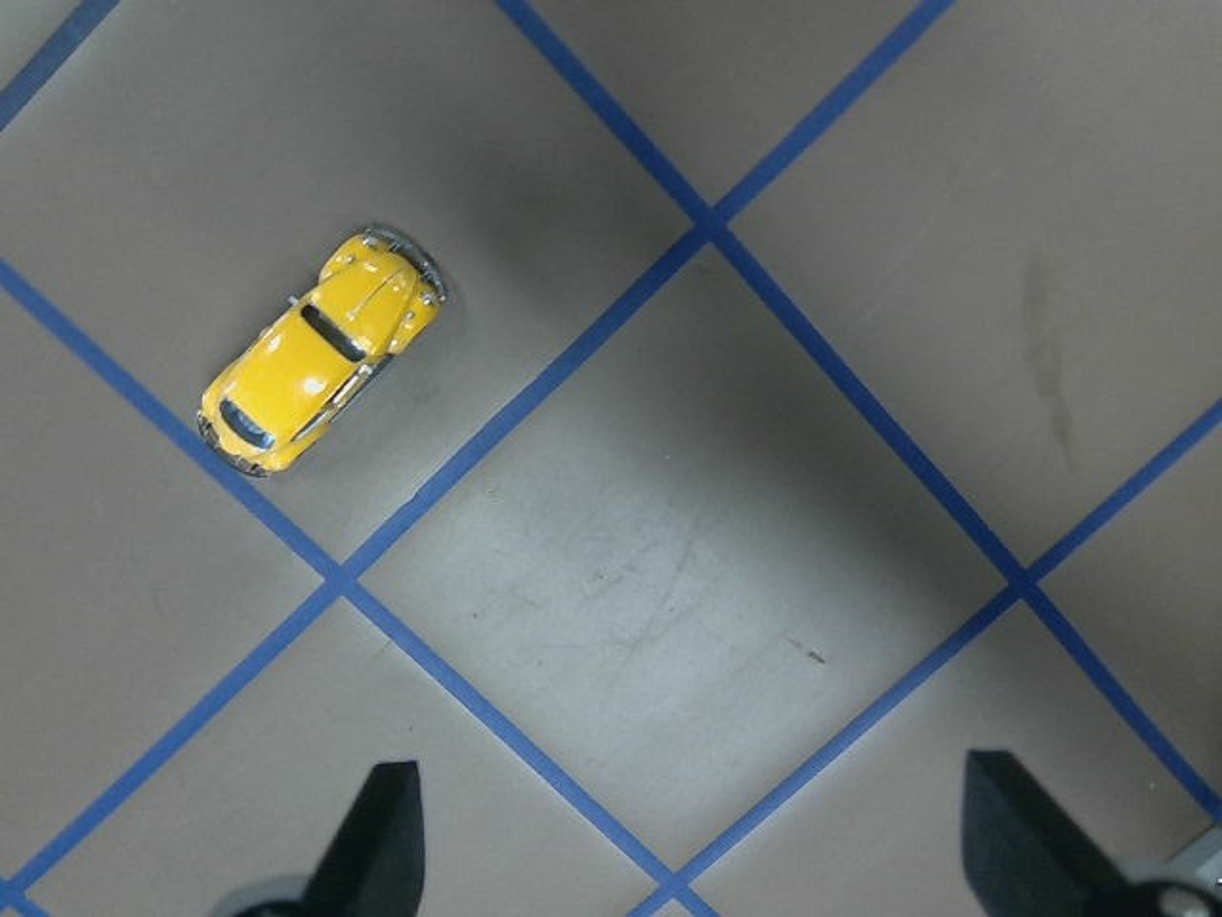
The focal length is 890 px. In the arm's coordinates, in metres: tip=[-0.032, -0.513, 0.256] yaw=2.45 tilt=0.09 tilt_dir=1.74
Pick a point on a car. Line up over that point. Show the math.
Car: at (321, 350)
Going straight down, the gripper lands at: (607, 487)
Gap right in the image ≈ -0.118 m
Gap up in the image ≈ 0.070 m
Image right, in the arm's axes = (cos(yaw), sin(yaw)) = (cos(2.45), sin(2.45)) = (-0.770, 0.638)
Image up, in the arm's axes = (-sin(yaw), cos(yaw)) = (-0.638, -0.770)
Move = gap right × image right + gap up × image up = -0.118 × (-0.770, 0.638) + 0.070 × (-0.638, -0.770) = (0.046, -0.129) m
Target = tip + move = (-0.032, -0.513) + (0.046, -0.129) = (0.014, -0.642) m
Distance to move = √(0.046² + (-0.129)²) = 0.137 m
Already lined up (within 0.02 m)? 0.137 ≥ 0.02, so no
